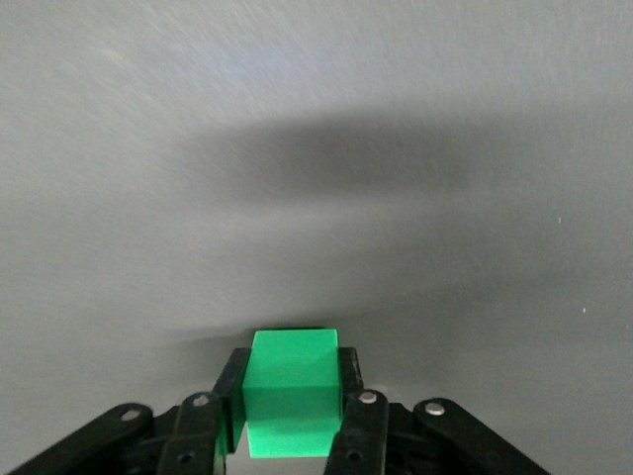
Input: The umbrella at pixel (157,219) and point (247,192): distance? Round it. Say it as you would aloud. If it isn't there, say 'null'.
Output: null
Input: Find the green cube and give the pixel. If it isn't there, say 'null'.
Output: (292,393)
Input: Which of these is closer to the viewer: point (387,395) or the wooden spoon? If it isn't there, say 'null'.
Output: null
